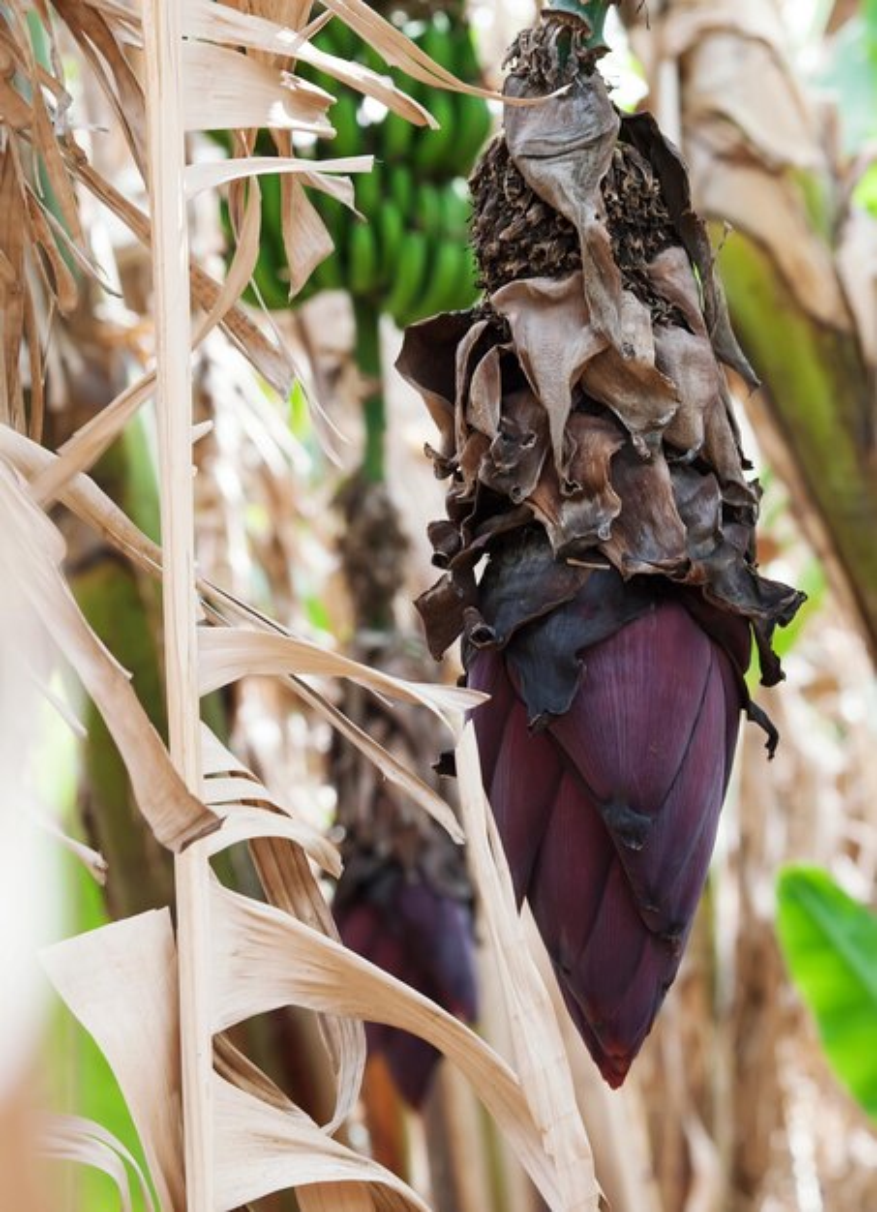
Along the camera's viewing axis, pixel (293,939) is 116.4 centimeters out.
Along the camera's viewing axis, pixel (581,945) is 118.0 centimeters out.
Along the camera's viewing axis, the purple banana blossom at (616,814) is 116.8 centimeters out.
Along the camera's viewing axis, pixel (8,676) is 106.2 centimeters out.
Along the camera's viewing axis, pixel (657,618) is 119.1 centimeters out.
